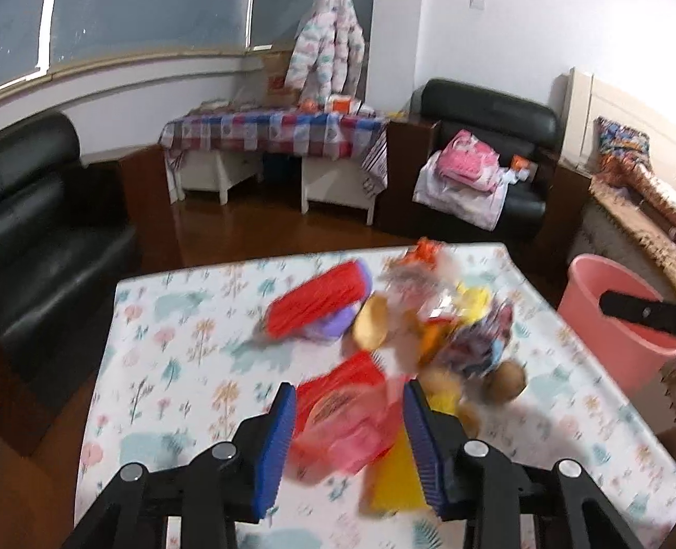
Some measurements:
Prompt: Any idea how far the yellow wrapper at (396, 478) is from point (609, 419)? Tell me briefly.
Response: Around 0.23 m, point to point.

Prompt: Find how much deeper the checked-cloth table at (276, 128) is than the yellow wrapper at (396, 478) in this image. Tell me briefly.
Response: 1.26 m farther.

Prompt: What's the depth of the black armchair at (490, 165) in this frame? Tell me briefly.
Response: I'd estimate 1.26 m.

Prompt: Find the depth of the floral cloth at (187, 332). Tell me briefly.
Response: It's about 0.29 m away.

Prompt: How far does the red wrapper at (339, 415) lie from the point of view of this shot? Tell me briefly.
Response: That's 0.19 m.

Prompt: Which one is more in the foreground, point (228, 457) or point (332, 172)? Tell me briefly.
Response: Point (228, 457) is in front.

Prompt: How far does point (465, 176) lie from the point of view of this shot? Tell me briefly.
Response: It's 1.19 m away.

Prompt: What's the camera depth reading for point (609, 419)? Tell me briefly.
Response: Depth: 0.21 m.

